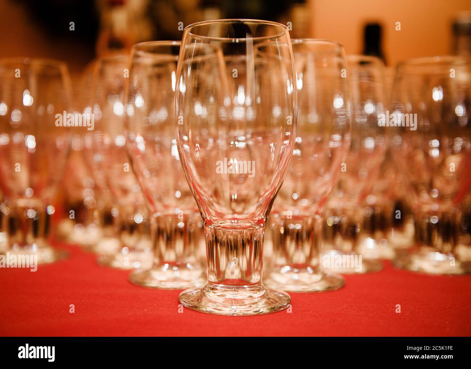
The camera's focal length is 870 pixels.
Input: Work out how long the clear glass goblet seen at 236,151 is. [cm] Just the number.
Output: 17.2
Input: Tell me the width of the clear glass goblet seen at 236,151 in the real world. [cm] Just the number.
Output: 6.5
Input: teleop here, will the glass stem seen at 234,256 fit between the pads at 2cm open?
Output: no
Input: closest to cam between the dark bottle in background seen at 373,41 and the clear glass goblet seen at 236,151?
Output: clear glass goblet
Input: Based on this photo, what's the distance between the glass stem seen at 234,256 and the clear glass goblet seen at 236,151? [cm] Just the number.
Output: 6.4
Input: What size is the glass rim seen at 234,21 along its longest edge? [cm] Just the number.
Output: 6.2
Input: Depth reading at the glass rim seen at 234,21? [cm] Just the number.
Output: 51.4
